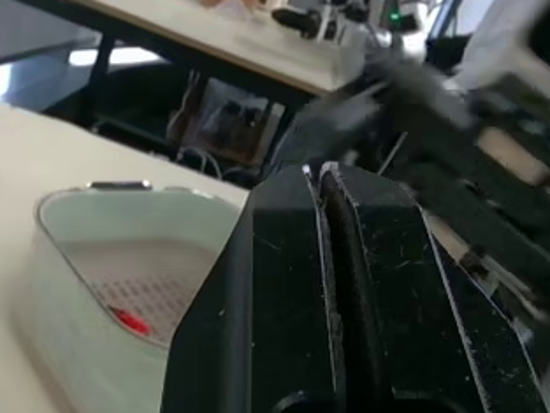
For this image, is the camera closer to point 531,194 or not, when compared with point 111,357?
Yes.

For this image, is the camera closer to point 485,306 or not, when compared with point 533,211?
Yes.

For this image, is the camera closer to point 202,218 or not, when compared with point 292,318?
No.

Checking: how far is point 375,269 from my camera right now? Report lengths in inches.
2.7 inches.

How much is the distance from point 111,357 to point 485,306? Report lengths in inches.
10.9 inches.

